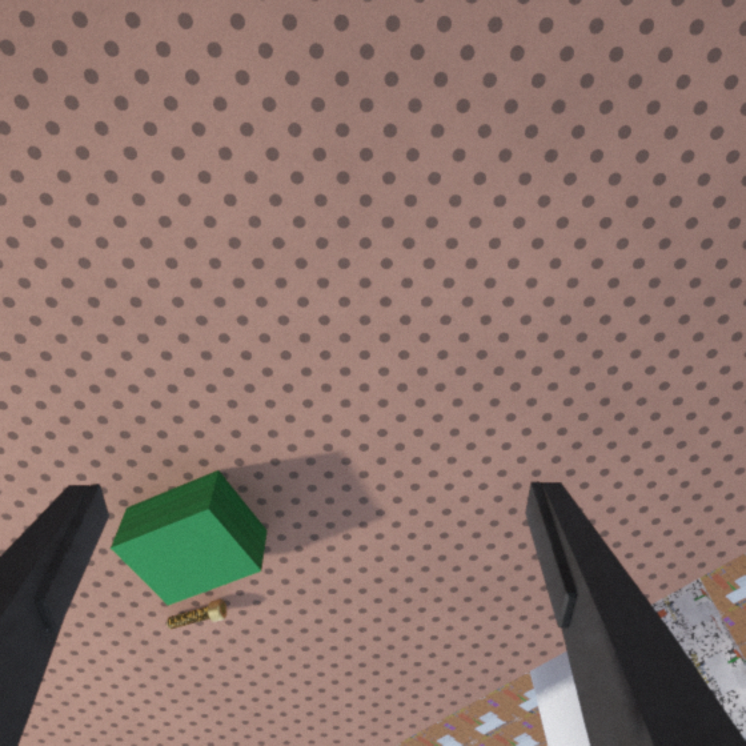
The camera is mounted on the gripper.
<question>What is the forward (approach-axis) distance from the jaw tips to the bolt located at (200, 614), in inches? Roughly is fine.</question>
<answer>4 in.</answer>
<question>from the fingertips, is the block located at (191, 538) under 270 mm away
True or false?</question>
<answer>True.</answer>
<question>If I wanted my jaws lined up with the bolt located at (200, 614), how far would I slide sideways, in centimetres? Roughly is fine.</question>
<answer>Left: 7 cm.</answer>
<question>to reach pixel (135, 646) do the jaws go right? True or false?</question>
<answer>False.</answer>
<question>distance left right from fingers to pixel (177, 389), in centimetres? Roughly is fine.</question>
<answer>Left: 6 cm.</answer>
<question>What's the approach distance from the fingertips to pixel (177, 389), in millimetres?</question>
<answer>97 mm.</answer>
